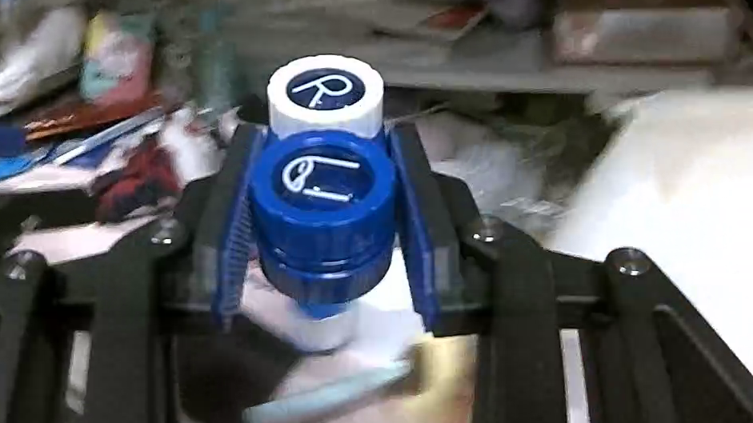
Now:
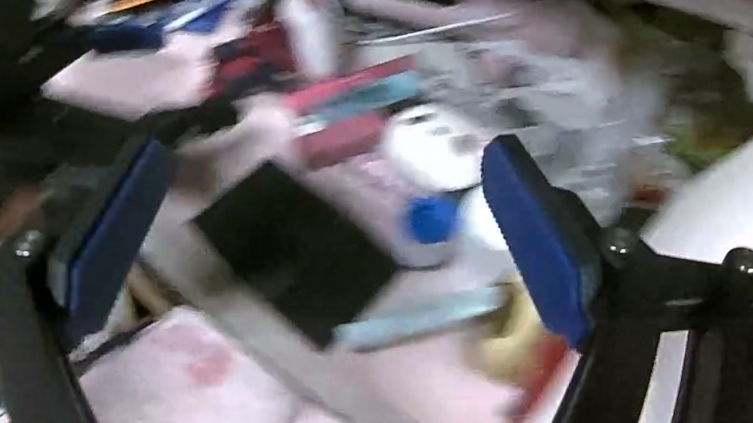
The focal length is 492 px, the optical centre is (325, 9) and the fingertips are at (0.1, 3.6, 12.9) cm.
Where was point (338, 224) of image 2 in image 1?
[232, 321]
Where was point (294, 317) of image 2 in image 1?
[197, 413]
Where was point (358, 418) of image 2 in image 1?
out of view
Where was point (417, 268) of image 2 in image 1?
[319, 352]
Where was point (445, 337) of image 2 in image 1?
[361, 410]
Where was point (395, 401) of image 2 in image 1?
out of view
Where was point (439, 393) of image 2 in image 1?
out of view
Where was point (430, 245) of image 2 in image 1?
[328, 321]
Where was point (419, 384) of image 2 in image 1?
out of view
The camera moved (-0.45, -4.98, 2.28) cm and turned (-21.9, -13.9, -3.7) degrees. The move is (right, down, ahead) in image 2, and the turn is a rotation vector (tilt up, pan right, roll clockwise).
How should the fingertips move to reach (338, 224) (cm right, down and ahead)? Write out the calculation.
Match in image 1: (232, 321)
Lens distortion: too large to triangulate
Depth ≈ 24.5 cm
Right of the camera ≈ 0.7 cm
Down from the camera ≈ 11.5 cm
Offset = (right, down, depth) - fingertips = (0.7, 11.5, 24.5) - (0.1, 3.6, 12.9) = (0.6, 7.9, 11.6) cm
Between the fingers? no
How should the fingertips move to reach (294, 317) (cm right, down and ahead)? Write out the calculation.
Match in image 1: (197, 413)
Lens distortion: too large to triangulate
Depth ≈ 20.8 cm
Right of the camera ≈ -1.5 cm
Down from the camera ≈ 15.3 cm
Offset = (right, down, depth) - fingertips = (-1.5, 15.3, 20.8) - (0.1, 3.6, 12.9) = (-1.6, 11.7, 7.9) cm
Between the fingers? no
